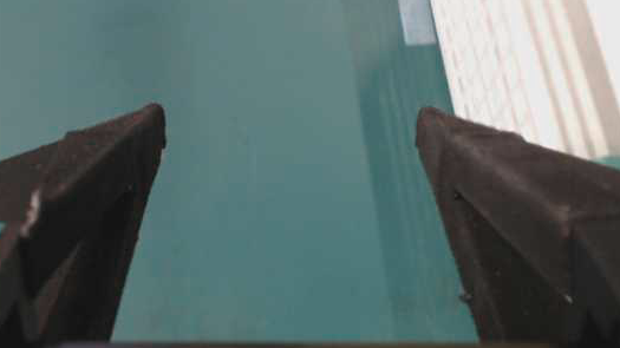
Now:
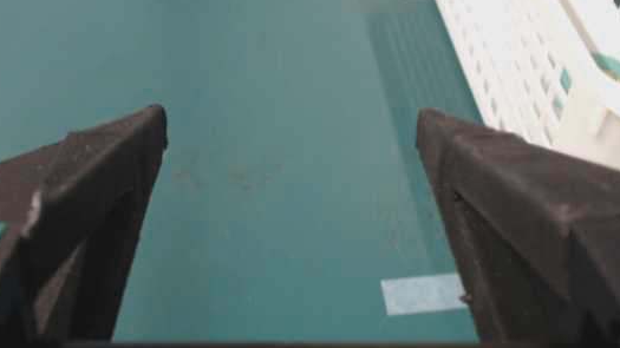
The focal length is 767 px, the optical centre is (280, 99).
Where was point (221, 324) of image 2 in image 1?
out of view
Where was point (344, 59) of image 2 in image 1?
[330, 155]
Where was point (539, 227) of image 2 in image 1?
on the gripper
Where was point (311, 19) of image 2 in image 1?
[292, 89]
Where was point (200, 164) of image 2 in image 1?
[161, 330]
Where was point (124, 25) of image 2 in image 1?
[66, 105]
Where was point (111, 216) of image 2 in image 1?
on the gripper
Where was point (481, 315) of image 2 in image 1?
on the gripper
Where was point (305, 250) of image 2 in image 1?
out of view
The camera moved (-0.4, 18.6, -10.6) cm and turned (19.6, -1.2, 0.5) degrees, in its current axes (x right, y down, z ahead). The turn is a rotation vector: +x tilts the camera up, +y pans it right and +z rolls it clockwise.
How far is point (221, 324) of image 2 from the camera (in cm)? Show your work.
Same point in image 1: out of view, so can't triangulate
Estimated depth ~ 33.9 cm
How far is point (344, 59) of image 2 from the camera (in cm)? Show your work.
Same point in image 1: (330, 155)
Lens distortion: small
Without the rotation = (330, 155) rotated by (-19.6, 1.2, -0.5) degrees = (353, 437)
Shift in y = 437 - 59 = 378 px
Pixels from centre = 437 - 99 = 338 px
Depth = (focal length * move down - pixels from centre * move ahead) / shift = (767 * 18.6 - 338 * (-10.6)) / 378 = (14266.2 - (-3582.8)) / 378 = 17849 / 378 = 47.2 cm
